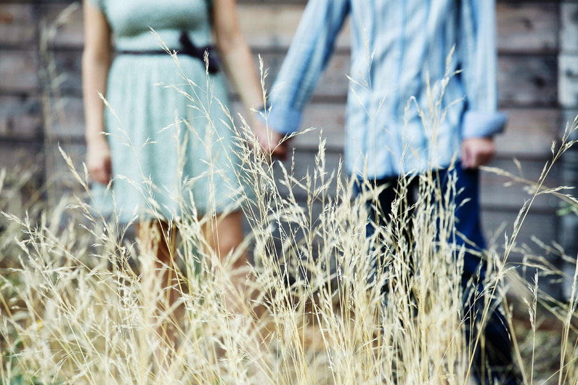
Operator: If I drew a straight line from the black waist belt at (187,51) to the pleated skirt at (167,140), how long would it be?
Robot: about 0.30 m
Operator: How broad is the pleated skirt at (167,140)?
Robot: about 0.54 m
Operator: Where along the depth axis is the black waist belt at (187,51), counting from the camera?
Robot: about 2.20 m
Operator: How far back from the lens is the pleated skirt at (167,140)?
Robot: about 2.24 m
